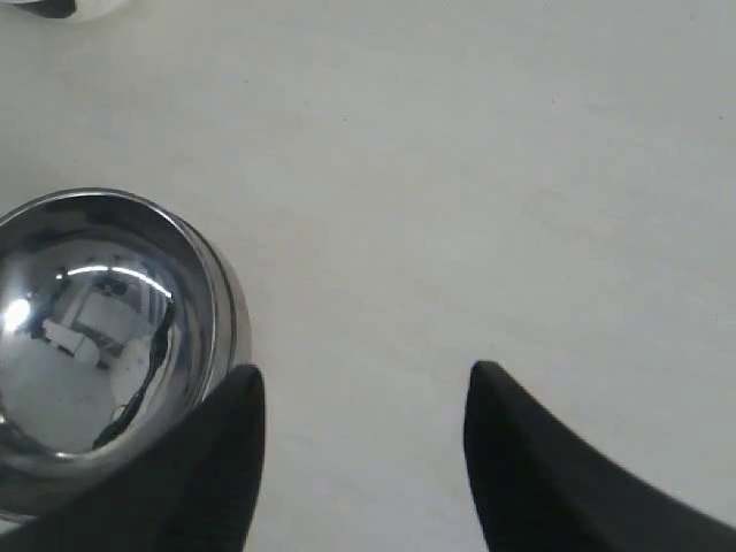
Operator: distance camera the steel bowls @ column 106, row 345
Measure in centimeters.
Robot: 27.0
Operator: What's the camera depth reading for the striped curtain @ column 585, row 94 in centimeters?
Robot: Not visible.
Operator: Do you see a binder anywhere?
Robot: No.
